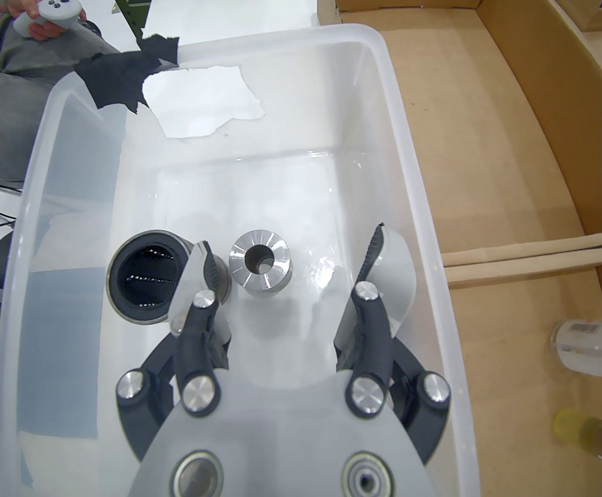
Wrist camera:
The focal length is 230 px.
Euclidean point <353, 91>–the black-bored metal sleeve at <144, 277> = 181 millimetres.
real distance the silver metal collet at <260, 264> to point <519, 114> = 296 millimetres.
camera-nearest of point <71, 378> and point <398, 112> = Point <398, 112>.
